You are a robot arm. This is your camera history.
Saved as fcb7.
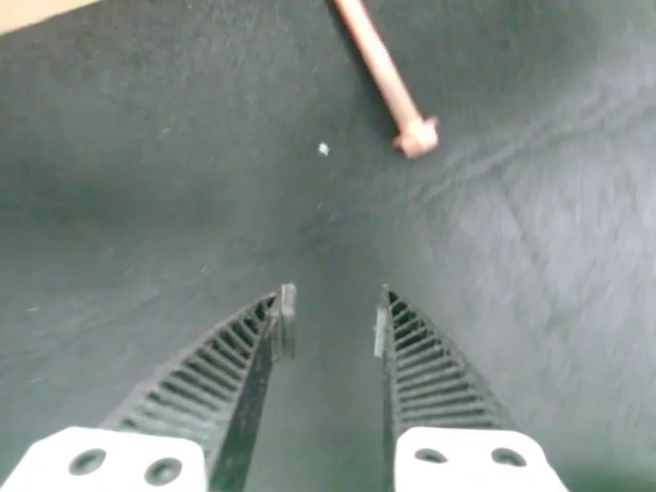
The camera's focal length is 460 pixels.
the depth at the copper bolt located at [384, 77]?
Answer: It's 0.185 m away.
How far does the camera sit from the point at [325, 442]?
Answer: Estimated at 0.222 m.
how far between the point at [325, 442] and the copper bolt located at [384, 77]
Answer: My estimate is 0.166 m.
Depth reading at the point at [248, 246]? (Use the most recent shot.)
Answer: I'd say 0.203 m.
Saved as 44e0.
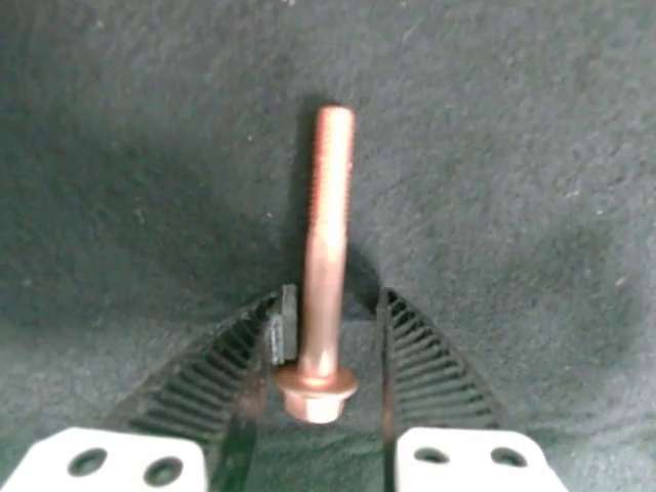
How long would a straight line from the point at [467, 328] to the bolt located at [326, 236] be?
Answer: Close to 0.052 m.
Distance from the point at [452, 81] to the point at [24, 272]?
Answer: I get 0.117 m.
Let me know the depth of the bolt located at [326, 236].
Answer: That's 0.116 m.
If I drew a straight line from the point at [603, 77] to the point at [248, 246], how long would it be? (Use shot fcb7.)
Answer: Close to 0.161 m.
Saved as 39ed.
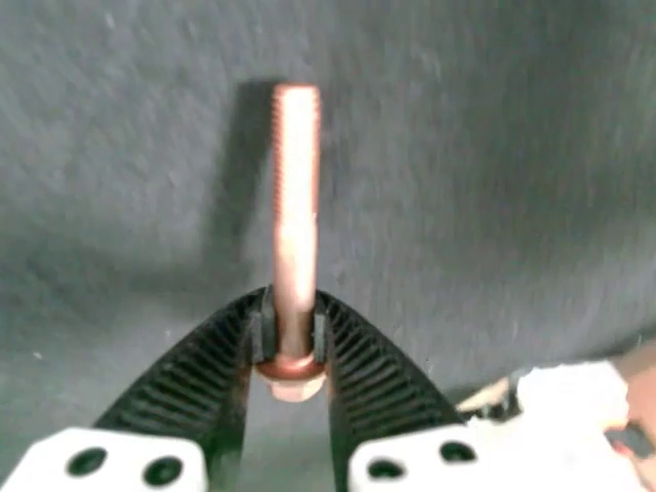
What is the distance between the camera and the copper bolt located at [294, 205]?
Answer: Around 0.103 m.
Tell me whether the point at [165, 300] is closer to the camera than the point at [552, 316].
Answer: yes
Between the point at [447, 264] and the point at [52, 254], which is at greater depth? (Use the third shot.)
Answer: The point at [447, 264] is the more distant one.
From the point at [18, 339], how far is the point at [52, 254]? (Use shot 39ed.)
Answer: Looks like 0.037 m.
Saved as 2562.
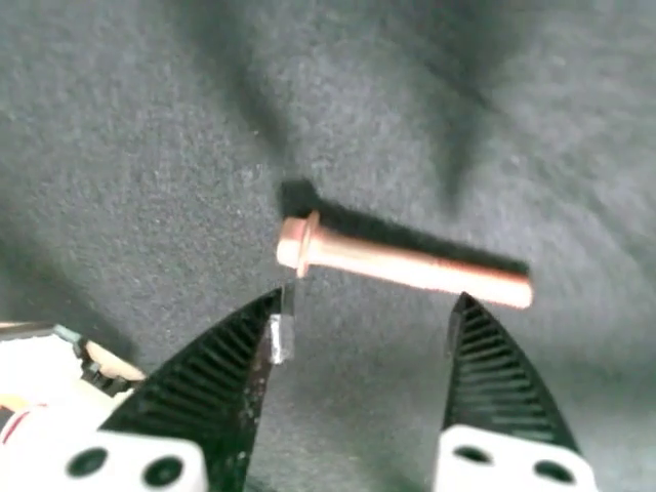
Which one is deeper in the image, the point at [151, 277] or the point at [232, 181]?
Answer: the point at [151, 277]
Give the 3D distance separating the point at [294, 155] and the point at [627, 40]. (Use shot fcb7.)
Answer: Approximately 0.140 m.
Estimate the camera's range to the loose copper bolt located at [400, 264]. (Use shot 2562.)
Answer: It's about 0.141 m away.
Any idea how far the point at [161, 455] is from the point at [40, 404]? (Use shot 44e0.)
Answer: The distance is about 0.073 m.
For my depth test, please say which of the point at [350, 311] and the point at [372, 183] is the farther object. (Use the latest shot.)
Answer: the point at [350, 311]
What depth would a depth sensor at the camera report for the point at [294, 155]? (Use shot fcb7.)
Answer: 0.195 m.
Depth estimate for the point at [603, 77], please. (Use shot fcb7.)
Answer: Maybe 0.187 m.
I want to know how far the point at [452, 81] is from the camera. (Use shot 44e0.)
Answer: 0.115 m or so.
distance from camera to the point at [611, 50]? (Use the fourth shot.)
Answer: About 0.095 m.
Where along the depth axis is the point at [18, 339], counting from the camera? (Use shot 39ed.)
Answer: Maybe 0.129 m.
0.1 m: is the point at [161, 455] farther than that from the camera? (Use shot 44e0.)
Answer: no
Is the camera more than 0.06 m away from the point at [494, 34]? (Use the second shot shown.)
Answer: yes
